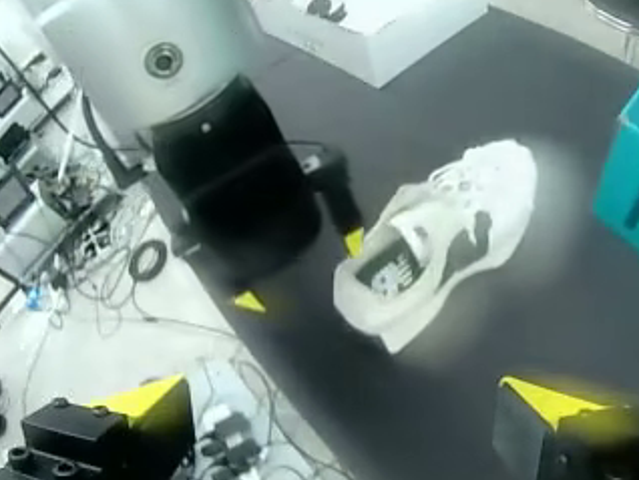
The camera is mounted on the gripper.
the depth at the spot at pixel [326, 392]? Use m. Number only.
0.436
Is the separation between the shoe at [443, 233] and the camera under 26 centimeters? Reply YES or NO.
NO
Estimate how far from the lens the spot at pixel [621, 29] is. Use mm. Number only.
844
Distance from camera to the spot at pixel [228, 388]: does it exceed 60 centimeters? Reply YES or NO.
YES
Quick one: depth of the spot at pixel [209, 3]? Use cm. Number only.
16.3
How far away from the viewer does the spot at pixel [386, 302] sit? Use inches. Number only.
14.8
